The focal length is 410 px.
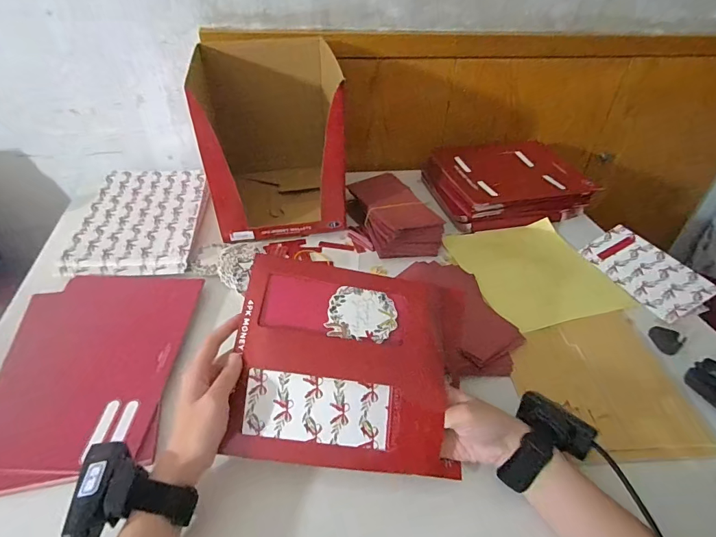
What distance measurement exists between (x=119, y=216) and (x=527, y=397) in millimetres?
654

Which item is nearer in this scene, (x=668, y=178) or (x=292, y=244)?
(x=292, y=244)

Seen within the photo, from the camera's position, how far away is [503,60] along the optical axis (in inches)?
31.97

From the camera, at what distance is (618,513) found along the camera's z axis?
344 millimetres

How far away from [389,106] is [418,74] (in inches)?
3.13

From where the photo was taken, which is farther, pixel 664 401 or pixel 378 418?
pixel 664 401

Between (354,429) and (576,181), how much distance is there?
629 mm

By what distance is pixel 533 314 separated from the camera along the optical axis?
56.7cm

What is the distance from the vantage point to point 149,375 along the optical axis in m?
0.463

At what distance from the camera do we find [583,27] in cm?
85.1

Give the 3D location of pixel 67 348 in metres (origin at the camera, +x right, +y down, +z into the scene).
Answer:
(-0.331, 0.091, 0.469)

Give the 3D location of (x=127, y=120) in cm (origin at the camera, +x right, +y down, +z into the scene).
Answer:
(-42.4, -27.3, 75.7)

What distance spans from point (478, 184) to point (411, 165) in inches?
8.74

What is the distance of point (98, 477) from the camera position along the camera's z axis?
0.313 m

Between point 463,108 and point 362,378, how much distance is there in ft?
2.224

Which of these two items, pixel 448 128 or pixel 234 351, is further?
pixel 448 128

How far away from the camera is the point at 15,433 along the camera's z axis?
39.9 cm

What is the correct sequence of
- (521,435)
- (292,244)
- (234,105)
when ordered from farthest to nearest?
(234,105), (292,244), (521,435)

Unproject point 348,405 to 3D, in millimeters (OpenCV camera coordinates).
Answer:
(-9, 128, 384)

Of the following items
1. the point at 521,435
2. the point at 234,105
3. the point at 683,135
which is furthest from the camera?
the point at 683,135

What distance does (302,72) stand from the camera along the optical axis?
734mm

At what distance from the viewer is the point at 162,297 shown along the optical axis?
544mm

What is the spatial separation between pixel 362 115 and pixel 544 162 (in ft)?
1.218
